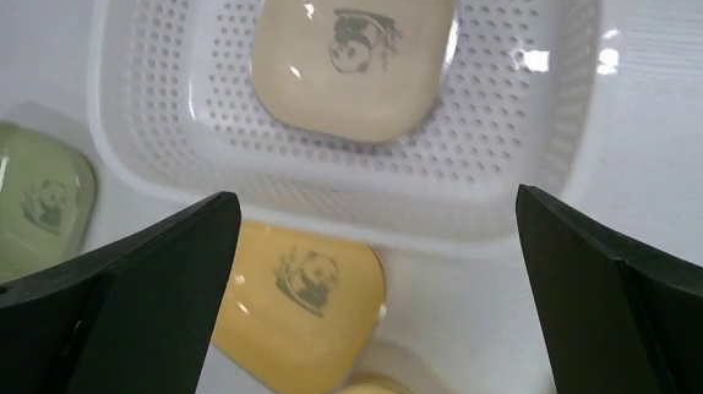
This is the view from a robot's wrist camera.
> The orange-yellow plate @ x=300, y=305, left or right of the fingertips, and how much in cm? Digits only. Use signs: + is left.
7.1
> I need to line up with the cream plate @ x=353, y=36. How far sideways in cm? Digits only. Use signs: + is left.
2.5
> How far in front of the end effector tip, along its axis, is the cream plate @ x=353, y=36 in cm? Digits only.
21.6
